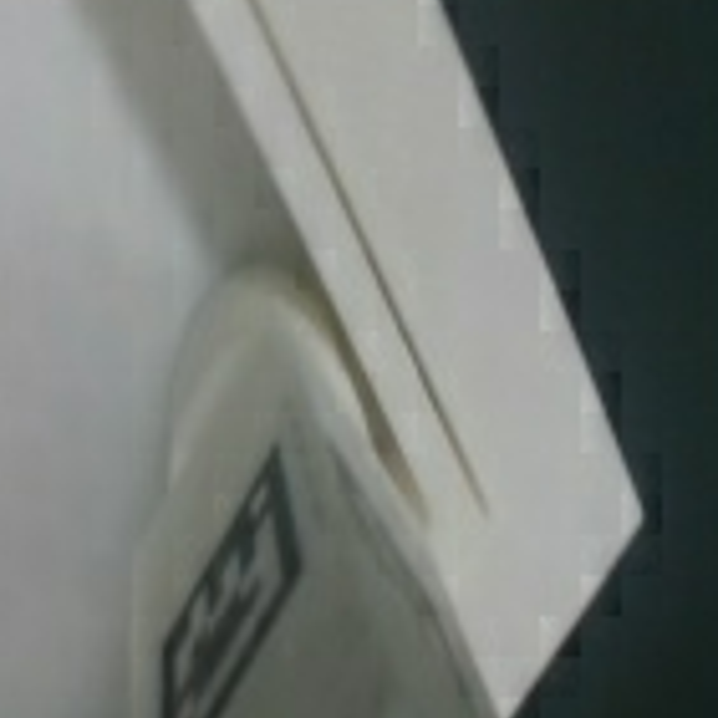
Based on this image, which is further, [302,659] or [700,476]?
[700,476]

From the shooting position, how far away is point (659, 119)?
0.16m

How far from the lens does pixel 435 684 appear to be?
7.0 cm

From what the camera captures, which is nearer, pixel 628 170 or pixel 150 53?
pixel 150 53

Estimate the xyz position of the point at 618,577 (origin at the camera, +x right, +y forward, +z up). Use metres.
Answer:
(0.055, 0.176, -0.027)

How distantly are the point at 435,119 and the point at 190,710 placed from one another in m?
0.07

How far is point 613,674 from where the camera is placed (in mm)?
180

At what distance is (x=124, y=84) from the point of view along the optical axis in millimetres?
135

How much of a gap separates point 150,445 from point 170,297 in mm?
16

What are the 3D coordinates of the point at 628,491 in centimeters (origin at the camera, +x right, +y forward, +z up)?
(4.6, 14.1, -1.3)

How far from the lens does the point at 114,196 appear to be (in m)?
0.14

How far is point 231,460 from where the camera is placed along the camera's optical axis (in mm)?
102

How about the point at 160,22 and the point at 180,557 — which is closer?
the point at 180,557

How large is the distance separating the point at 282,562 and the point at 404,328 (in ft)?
0.17

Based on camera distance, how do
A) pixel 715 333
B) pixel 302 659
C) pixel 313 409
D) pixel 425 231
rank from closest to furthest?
1. pixel 302 659
2. pixel 313 409
3. pixel 425 231
4. pixel 715 333

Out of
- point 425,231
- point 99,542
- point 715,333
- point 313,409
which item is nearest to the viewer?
point 313,409

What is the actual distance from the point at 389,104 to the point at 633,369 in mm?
74

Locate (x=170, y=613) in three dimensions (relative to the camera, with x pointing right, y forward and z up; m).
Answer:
(-0.023, 0.095, -0.017)

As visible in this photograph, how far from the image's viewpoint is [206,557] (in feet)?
0.31

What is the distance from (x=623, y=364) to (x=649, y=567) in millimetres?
28

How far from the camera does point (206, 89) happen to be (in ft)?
0.45

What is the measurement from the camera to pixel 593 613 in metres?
0.18

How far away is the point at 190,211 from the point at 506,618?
68mm
